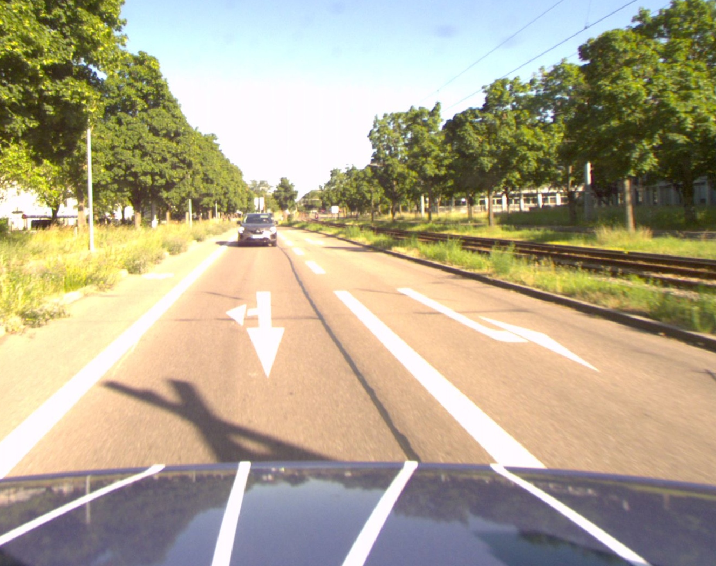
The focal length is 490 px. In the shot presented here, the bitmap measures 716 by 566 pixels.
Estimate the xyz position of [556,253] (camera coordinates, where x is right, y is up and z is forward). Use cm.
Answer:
(717, 126, 2116)

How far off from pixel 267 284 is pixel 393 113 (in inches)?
1843

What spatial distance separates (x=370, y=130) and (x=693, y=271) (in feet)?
134

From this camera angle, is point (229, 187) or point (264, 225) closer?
point (264, 225)

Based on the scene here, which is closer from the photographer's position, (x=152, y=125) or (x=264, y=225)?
(x=264, y=225)

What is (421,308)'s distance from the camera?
28.8 feet

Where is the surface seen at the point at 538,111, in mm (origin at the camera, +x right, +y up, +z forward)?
(15205, 15345, 46746)

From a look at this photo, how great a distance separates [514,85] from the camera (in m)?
31.0

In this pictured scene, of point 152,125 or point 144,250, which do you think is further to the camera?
point 152,125

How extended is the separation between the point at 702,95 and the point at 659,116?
5.70 feet

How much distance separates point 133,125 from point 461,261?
85.3ft

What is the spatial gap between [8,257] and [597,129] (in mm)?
21062

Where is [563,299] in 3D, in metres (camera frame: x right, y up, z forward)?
(3.18, -0.21, 9.22)

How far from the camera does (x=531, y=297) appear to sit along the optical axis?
374 inches

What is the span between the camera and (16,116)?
952 cm

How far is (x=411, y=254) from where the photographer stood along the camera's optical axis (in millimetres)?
17154

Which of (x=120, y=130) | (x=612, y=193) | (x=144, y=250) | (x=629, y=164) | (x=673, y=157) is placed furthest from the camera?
(x=612, y=193)

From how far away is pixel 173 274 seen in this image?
1274cm

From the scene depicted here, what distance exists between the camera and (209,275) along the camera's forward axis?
12663 millimetres

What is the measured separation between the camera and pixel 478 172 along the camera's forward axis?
103 ft

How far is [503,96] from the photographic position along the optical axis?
30.9 metres

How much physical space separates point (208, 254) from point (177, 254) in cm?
186

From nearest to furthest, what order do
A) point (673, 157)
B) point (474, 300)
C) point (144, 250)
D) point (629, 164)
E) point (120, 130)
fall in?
point (474, 300) < point (144, 250) < point (629, 164) < point (120, 130) < point (673, 157)
